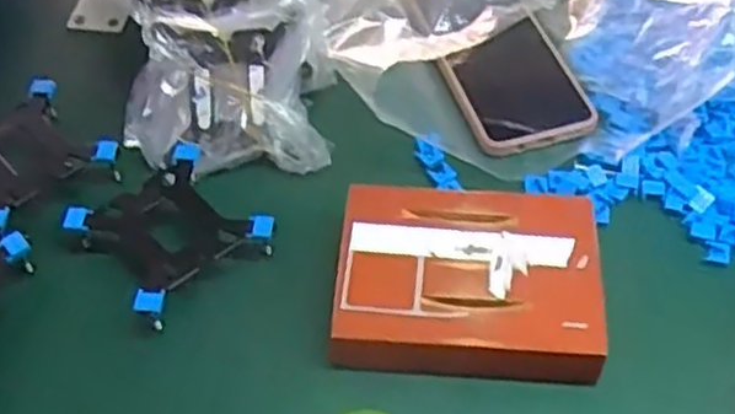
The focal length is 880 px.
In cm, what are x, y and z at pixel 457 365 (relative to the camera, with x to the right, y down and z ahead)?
(4.6, 8.1, 44.5)

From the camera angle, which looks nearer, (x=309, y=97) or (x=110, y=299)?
(x=110, y=299)

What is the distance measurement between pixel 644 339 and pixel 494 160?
0.487 ft

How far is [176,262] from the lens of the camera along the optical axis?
477 mm

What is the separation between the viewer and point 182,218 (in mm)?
495

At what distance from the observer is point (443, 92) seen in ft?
1.872

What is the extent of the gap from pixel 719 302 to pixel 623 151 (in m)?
0.115

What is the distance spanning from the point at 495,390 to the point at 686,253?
141 millimetres

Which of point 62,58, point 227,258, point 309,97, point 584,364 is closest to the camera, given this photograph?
point 584,364

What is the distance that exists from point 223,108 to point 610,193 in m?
0.241

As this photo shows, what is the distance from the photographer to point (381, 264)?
18.40 inches

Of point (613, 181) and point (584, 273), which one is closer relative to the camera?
point (584, 273)

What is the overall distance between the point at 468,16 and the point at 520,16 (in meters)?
0.039

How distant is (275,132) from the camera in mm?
540

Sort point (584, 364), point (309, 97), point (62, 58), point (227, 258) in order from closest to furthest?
point (584, 364) < point (227, 258) < point (309, 97) < point (62, 58)

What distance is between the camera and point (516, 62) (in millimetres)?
788

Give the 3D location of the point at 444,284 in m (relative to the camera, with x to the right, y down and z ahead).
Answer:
(0.040, 0.041, 0.459)

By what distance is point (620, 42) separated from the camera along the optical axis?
1.949ft

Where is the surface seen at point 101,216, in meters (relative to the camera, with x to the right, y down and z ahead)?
(-0.151, 0.006, 0.500)

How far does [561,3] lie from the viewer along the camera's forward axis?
2.077 ft

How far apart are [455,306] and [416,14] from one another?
0.266 meters

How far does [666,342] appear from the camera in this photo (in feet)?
1.534

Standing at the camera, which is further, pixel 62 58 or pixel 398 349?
pixel 62 58
